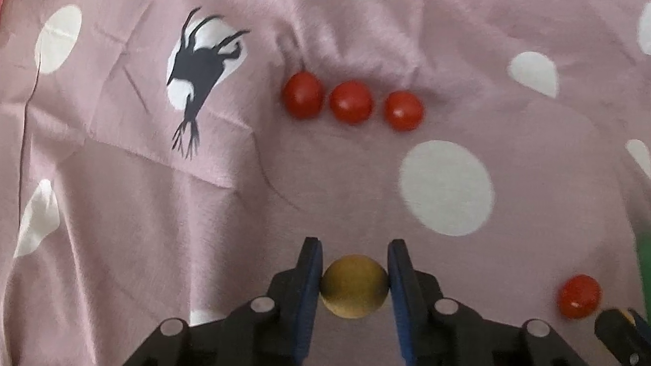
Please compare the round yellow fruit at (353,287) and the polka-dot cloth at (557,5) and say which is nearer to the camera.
For the round yellow fruit at (353,287) versus the polka-dot cloth at (557,5), closer to the camera is the round yellow fruit.

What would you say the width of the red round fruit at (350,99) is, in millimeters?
The width across the red round fruit at (350,99) works out to 27 millimeters.

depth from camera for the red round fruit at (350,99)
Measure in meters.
The camera is separated from the red round fruit at (350,99) by 0.188 meters.

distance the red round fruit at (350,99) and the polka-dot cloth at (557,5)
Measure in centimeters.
A straight line from the red round fruit at (350,99) to the polka-dot cloth at (557,5) would be 21.6 centimeters long.

